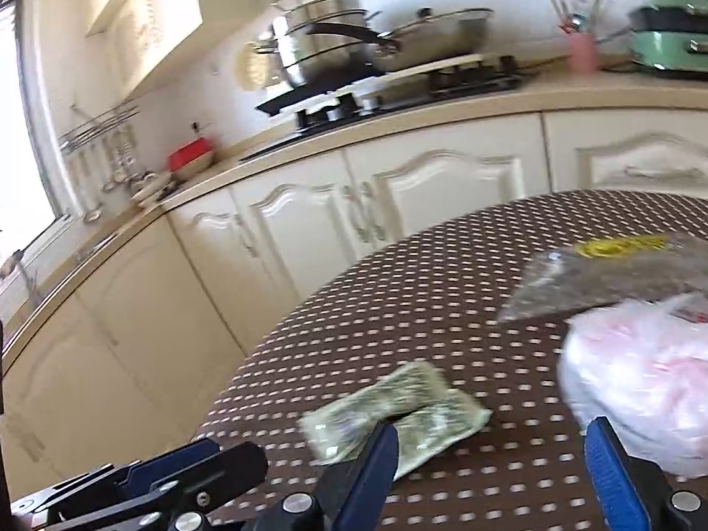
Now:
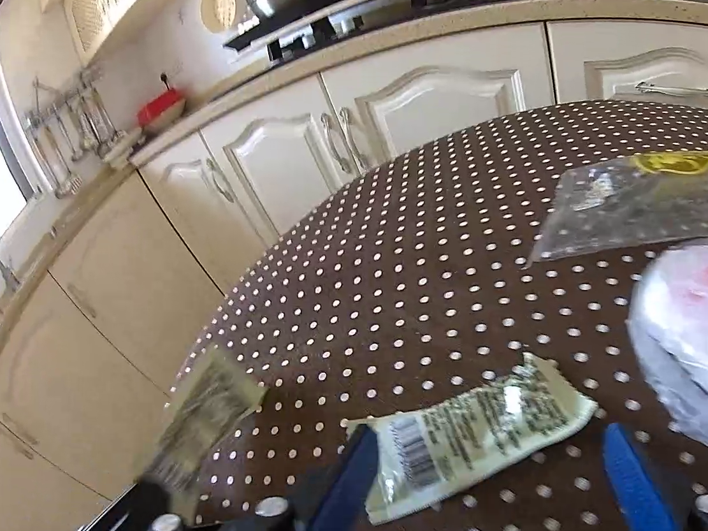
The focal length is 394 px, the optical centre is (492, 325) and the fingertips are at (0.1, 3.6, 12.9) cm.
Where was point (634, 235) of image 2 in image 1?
[574, 302]
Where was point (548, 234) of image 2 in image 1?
[513, 304]
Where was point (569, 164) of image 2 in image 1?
[539, 248]
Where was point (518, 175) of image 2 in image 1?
[499, 257]
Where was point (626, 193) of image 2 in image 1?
[571, 272]
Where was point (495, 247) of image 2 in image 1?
[475, 312]
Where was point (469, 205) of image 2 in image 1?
[459, 280]
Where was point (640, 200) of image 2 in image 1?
[580, 277]
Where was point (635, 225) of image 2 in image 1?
[576, 295]
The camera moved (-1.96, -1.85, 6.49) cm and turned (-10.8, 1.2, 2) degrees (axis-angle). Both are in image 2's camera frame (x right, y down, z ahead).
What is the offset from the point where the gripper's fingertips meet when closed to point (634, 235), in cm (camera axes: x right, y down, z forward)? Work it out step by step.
Same point in image 1: (574, 302)
Lens distortion: too large to triangulate
Depth ≈ 14.3 cm
Right of the camera ≈ 5.5 cm
Down from the camera ≈ -3.5 cm
Offset = (right, down, depth) - fingertips = (5.5, -3.5, 14.3) - (0.1, 3.6, 12.9) = (5.4, -7.1, 1.4) cm
Between the fingers? no
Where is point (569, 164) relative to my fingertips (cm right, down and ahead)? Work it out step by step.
Same point in image 1: (539, 248)
Lens distortion: too large to triangulate
Depth ≈ 22.8 cm
Right of the camera ≈ 4.8 cm
Down from the camera ≈ -10.0 cm
Offset = (right, down, depth) - fingertips = (4.8, -10.0, 22.8) - (0.1, 3.6, 12.9) = (4.7, -13.6, 9.9) cm
Between the fingers? no
